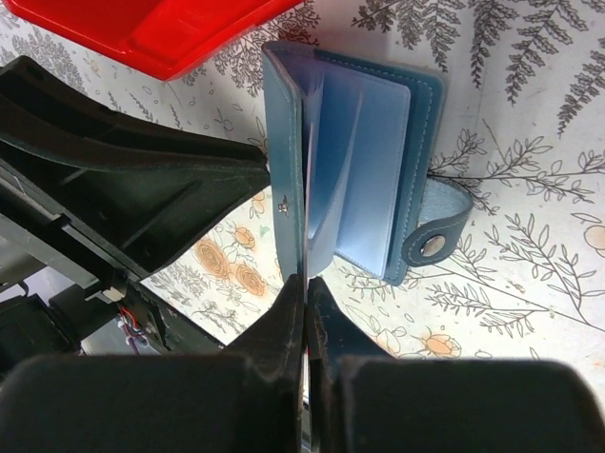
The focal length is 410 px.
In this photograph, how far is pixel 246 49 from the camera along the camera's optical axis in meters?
0.196

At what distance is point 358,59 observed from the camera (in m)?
0.162

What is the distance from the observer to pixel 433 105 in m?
0.149

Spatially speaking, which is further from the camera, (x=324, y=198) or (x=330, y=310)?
(x=324, y=198)

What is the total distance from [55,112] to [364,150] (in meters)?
0.139

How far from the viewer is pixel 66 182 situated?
0.570ft

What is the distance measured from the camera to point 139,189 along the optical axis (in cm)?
19.2

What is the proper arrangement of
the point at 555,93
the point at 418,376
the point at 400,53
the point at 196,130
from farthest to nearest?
the point at 196,130 > the point at 400,53 > the point at 555,93 > the point at 418,376

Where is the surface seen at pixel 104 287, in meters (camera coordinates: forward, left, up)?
(0.194, 0.093, -0.029)

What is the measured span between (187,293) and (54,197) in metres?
0.233

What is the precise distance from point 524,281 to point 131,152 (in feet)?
0.578

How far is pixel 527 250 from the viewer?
0.158m

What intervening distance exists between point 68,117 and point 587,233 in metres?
0.218

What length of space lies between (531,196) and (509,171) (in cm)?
1.2

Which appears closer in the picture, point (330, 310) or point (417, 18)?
point (330, 310)

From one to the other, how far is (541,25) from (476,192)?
6.1 cm

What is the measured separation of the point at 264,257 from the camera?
27.5 cm

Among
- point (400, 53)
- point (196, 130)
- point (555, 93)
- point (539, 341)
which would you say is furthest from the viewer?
point (196, 130)

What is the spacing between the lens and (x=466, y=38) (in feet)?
0.442

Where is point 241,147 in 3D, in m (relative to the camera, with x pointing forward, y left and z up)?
(0.215, 0.031, 0.041)

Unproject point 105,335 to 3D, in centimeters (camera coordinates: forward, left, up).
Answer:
(64.1, 30.7, -17.0)

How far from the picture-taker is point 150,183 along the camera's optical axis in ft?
0.630

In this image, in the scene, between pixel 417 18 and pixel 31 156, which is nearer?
pixel 417 18
